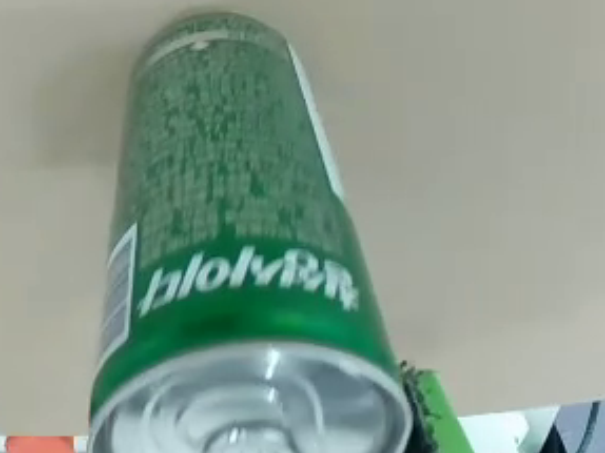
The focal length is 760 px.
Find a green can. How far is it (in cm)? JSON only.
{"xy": [237, 289], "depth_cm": 11.1}
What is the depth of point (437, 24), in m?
0.22
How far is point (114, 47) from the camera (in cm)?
22.0
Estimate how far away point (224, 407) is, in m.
0.11
